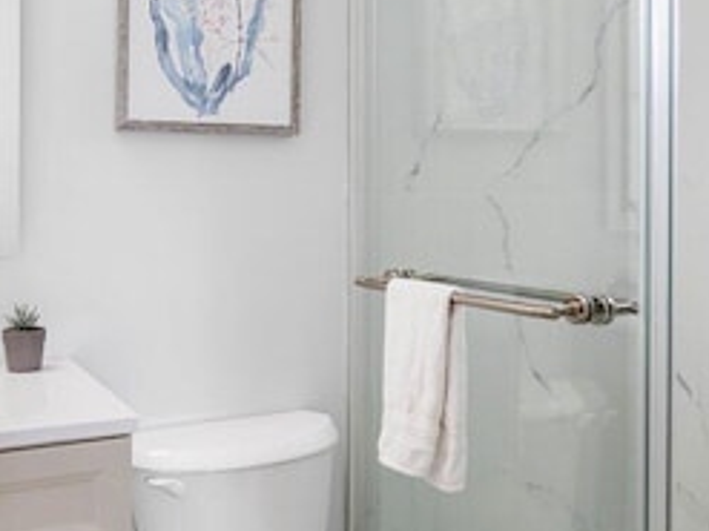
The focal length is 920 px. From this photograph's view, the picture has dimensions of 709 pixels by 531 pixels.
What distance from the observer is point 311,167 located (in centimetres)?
204

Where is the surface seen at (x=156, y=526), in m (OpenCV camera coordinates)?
(-0.36, 0.46, 1.66)

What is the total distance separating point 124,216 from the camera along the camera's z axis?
183cm

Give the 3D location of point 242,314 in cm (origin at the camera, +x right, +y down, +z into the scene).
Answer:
(-24, 10, 198)

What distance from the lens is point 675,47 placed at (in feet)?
4.35

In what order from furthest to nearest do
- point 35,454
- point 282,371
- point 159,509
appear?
point 282,371
point 159,509
point 35,454

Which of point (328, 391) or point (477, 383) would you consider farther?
point (328, 391)

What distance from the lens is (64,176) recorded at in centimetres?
176

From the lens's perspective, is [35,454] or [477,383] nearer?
[35,454]

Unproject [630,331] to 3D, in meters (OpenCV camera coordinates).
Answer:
(0.40, 0.09, 1.41)

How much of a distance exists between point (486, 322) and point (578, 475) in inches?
12.2

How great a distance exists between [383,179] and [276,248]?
275mm

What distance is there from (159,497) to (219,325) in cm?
42

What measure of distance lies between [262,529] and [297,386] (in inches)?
16.0

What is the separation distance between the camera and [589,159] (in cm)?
146

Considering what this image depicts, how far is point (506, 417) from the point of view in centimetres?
169

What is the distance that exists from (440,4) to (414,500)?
101 cm

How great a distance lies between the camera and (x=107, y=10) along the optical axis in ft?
5.82

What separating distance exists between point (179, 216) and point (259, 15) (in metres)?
0.46

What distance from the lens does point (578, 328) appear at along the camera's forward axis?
1509mm

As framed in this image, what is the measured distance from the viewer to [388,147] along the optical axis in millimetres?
1995

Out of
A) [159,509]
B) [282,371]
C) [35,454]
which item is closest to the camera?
[35,454]

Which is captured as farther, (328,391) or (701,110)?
(328,391)
